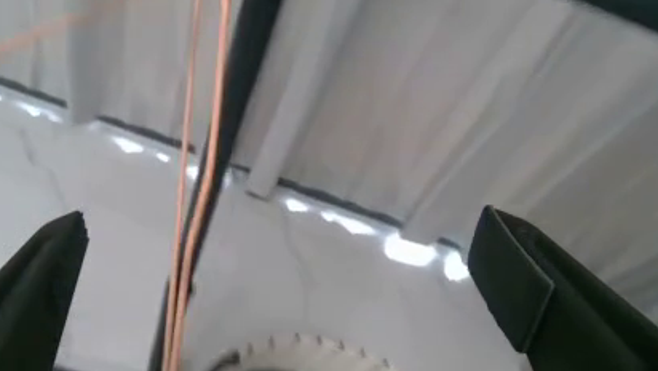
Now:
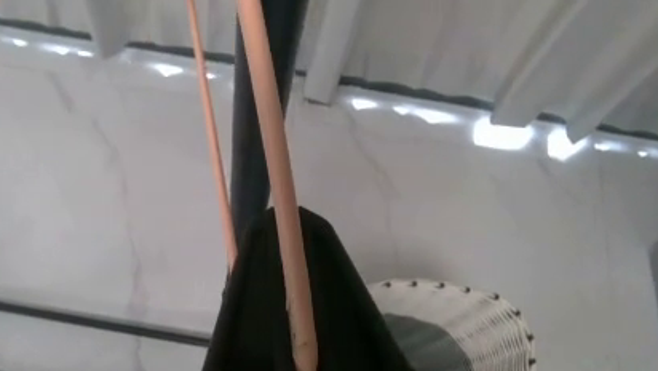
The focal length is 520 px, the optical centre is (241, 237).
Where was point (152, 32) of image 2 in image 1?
[122, 111]
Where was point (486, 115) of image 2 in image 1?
[397, 232]
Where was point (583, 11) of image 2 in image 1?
[474, 158]
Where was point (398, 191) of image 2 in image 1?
[317, 283]
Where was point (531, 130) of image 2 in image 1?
[432, 250]
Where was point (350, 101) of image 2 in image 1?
[285, 201]
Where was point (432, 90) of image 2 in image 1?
[355, 203]
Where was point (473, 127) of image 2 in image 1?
[386, 240]
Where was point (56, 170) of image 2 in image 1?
[7, 212]
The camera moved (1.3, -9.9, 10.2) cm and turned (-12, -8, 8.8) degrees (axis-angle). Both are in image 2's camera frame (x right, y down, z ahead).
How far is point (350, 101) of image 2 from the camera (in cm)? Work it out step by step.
In image 1: (285, 201)
Lens distortion: small
Without the rotation = (285, 201) rotated by (12, 8, -8.8) degrees = (348, 74)
Disparity in y = 74 - 101 = -27 px
Pixels from centre = 74 - 237 = -163 px
Depth = (focal length × move down - pixels from centre × move ahead) / disparity = (520 × (-9.9) - (-163) × 10.2) / (-27) = (-5148 - (-1662.6)) / (-27) = -3485.4 / (-27) = 129.1 cm
